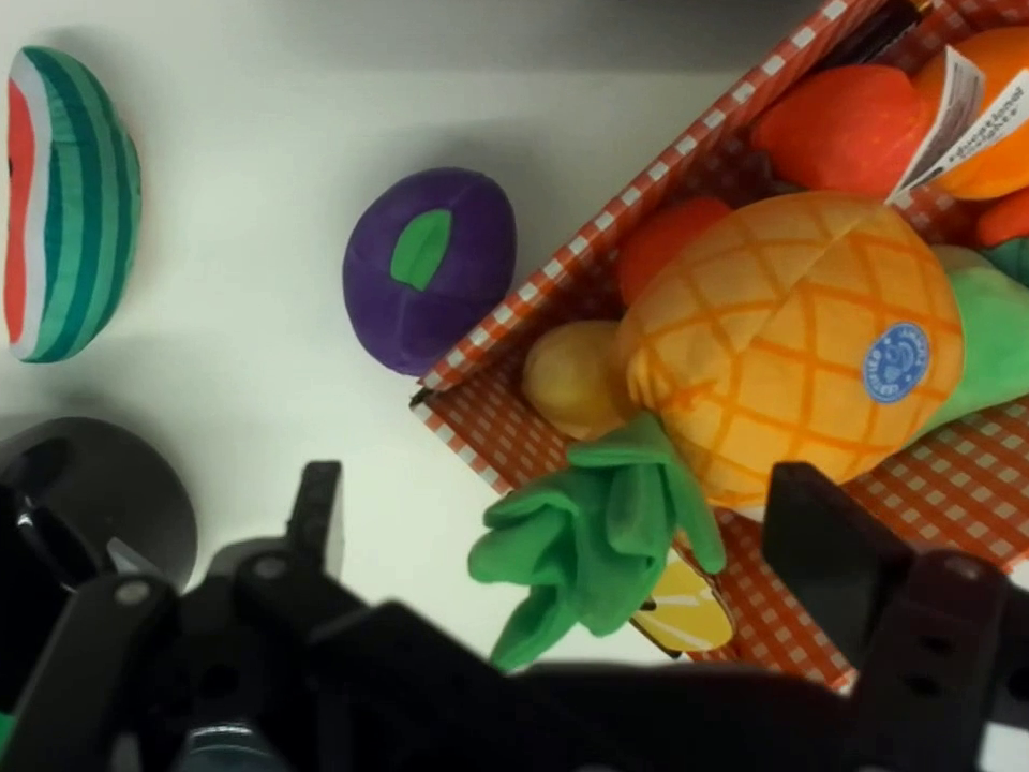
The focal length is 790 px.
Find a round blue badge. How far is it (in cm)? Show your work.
Position in the image: (895, 362)
Edge pixels: (867, 392), (925, 334)
Apparent size = √((925 - 867)² + (392 - 334)²) = 82 px
True size ≈ 2.3 cm
Distance from the camera = focal length · true size / apparent size = 790 · 2.3 / 82 = 22.2 cm
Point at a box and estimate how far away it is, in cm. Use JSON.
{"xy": [996, 462], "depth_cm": 27.2}
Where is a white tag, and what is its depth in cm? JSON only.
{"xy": [996, 129], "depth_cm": 21.2}
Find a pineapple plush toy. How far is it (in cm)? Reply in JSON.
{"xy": [792, 354], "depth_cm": 21.0}
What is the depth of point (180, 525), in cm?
36.5
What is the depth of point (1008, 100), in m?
0.204
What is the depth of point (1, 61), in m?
0.346
